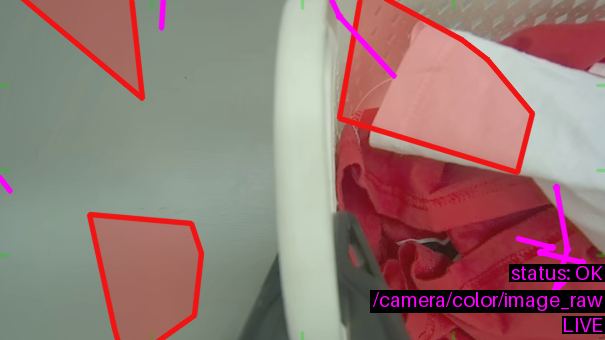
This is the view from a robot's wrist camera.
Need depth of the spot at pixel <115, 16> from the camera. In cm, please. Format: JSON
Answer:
{"result_cm": 36.1}
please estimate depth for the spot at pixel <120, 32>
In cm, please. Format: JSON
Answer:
{"result_cm": 35.8}
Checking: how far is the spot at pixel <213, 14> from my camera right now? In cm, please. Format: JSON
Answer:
{"result_cm": 36.8}
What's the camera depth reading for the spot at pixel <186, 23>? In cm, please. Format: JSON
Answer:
{"result_cm": 36.4}
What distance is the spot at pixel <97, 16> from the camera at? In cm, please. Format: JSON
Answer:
{"result_cm": 35.9}
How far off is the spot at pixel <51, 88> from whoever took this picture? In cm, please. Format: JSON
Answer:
{"result_cm": 34.9}
